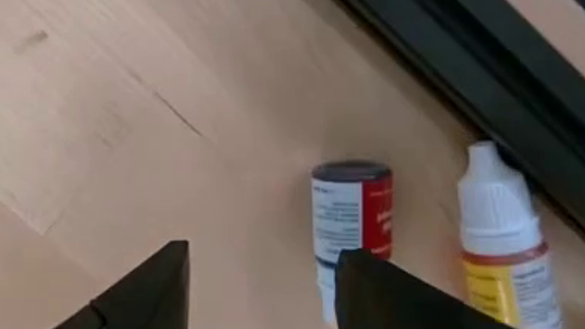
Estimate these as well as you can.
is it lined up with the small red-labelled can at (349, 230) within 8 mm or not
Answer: No
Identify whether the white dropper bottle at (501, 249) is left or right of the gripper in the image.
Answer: Going by the photo, right.
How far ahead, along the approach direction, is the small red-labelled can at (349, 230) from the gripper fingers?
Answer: Approximately 0.3 in.
